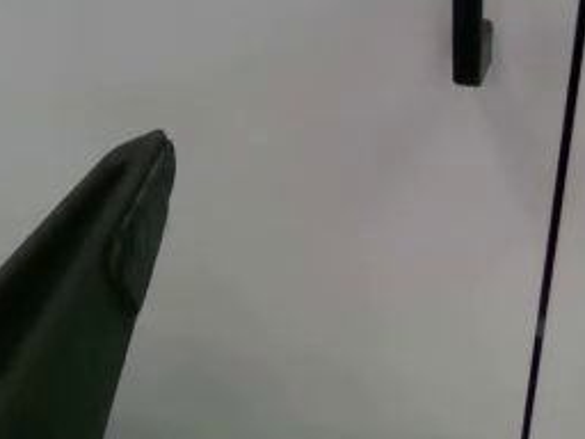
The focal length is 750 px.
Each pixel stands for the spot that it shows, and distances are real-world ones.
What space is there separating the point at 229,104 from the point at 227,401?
0.261 meters

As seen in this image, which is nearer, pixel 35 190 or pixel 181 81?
pixel 181 81

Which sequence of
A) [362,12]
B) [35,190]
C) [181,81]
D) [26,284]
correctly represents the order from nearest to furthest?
[26,284] < [362,12] < [181,81] < [35,190]

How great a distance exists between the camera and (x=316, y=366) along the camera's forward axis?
1.553ft

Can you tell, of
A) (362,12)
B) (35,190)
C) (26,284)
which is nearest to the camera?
(26,284)

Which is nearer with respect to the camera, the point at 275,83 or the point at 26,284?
the point at 26,284

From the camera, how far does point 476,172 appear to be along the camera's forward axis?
32.5 cm

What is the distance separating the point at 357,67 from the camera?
312 millimetres

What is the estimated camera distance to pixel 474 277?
37.1 centimetres

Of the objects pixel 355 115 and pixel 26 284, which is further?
pixel 355 115

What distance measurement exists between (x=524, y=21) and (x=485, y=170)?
0.246ft

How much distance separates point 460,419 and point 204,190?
0.211 meters

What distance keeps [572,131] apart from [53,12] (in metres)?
0.239

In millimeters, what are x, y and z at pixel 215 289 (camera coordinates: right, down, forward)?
(-43, 41, 457)

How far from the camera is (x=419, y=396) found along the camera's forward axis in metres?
0.457

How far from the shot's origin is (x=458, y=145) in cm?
31.8

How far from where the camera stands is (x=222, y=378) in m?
0.525

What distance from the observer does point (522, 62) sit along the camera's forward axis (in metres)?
0.280

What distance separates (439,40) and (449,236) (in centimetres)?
10.7

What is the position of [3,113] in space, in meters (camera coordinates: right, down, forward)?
(-0.151, -0.057, 0.422)

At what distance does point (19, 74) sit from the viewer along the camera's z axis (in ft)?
1.297

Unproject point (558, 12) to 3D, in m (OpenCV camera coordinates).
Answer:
(0.098, -0.076, 0.261)

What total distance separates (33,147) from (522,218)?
267mm
